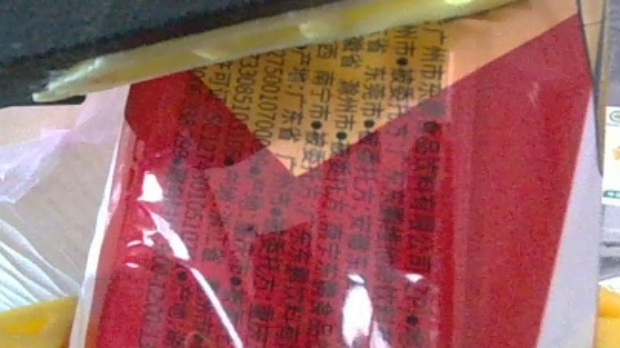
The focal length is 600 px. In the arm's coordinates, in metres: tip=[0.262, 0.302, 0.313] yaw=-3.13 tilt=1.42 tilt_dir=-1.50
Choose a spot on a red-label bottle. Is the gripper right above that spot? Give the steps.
Red-label bottle: pixel (350, 265)
Spot straight below the gripper: (311, 316)
Error right in the picture ≈ 0.015 m
Error up in the picture ≈ -0.015 m, after correcting for the viewing angle (in raw pixels, the point is above the landing spot)
Picture right, in the arm's axes = (cos(yaw), sin(yaw)) = (cos(-3.13), sin(-3.13)) = (-1.000, -0.012)
Picture up, in the arm's axes = (-sin(yaw), cos(yaw)) = (0.012, -1.000)
Move = error right * picture right + error up * picture up = 0.015 * (-1.000, -0.012) + (-0.015) * (0.012, -1.000) = (-0.015, 0.015) m
New position = tip + move = (0.262, 0.302) + (-0.015, 0.015) = (0.247, 0.317) m
Distance to move = sqrt((-0.015)^2 + 0.015^2) = 0.021 m
Lined up (within 0.02 m)? 0.021 >= 0.02, so no
